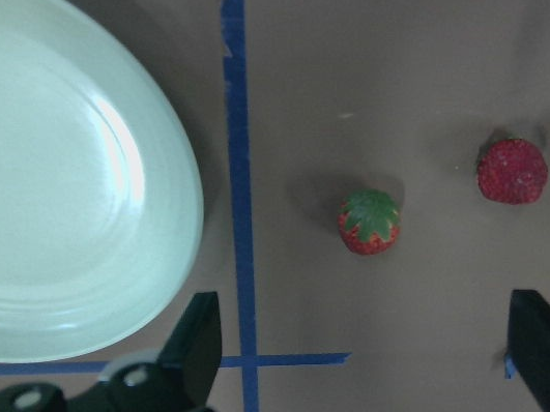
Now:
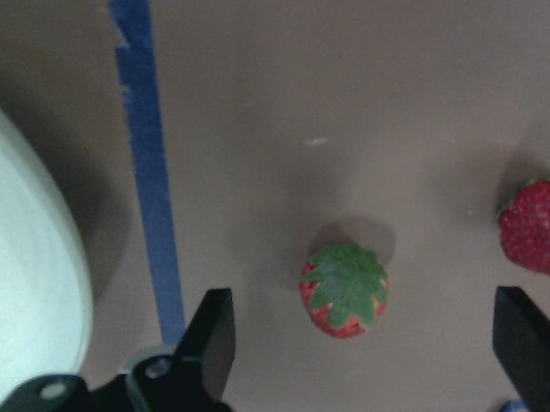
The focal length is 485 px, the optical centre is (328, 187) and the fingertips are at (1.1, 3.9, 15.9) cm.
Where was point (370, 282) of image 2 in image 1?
[385, 210]
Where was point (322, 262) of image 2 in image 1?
[352, 198]
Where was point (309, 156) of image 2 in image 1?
[341, 127]
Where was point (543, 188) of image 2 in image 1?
[503, 142]
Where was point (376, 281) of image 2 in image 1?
[390, 209]
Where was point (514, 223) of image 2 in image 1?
[484, 166]
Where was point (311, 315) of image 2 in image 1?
[345, 238]
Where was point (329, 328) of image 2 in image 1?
[359, 243]
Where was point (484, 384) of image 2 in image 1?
[485, 326]
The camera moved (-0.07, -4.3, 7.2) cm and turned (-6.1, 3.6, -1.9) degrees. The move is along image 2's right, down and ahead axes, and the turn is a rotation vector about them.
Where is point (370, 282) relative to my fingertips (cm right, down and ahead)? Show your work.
In image 1: (385, 210)
Lens distortion: small
Without the rotation = (385, 210) rotated by (6.1, -3.6, 1.9) degrees = (354, 160)
Disparity in y = 160 − 282 = -122 px
Pixels from centre = 160 − 187 = -27 px
Depth = (focal length × move down − pixels from centre × move ahead) ÷ disparity = (485 × (-4.3) − (-27) × 7.2) ÷ (-122) = (-2085.5 − (-194.4)) ÷ (-122) = -1891.1 ÷ (-122) = 15.5 cm
Right of the camera = (x − centre x) × depth ÷ focal length = (370 − 328) × 15.5 ÷ 485 = 1.3 cm
Down from the camera = (y − centre y) × depth ÷ focal length = (282 − 187) × 15.5 ÷ 485 = 3.0 cm
From the fingertips = (right, down, depth) − fingertips = (1.3, 3.0, 15.5) − (1.1, 3.9, 15.9) = (0.2, -0.9, -0.4) cm
Between the fingers? yes
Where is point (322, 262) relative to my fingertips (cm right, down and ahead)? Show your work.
In image 1: (352, 198)
Lens distortion: small
Without the rotation = (352, 198) rotated by (6.1, -3.6, 1.9) degrees = (322, 147)
Disparity in y = 147 − 262 = -115 px
Pixels from centre = 147 − 187 = -40 px
Depth = (focal length × move down − pixels from centre × move ahead) ÷ disparity = (485 × (-4.3) − (-40) × 7.2) ÷ (-115) = (-2085.5 − (-288)) ÷ (-115) = -1797.5 ÷ (-115) = 15.6 cm
Right of the camera = (x − centre x) × depth ÷ focal length = (322 − 328) × 15.6 ÷ 485 = -0.2 cm
Down from the camera = (y − centre y) × depth ÷ focal length = (262 − 187) × 15.6 ÷ 485 = 2.4 cm
From the fingertips = (right, down, depth) − fingertips = (-0.2, 2.4, 15.6) − (1.1, 3.9, 15.9) = (-1.3, -1.5, -0.3) cm
Between the fingers? maybe
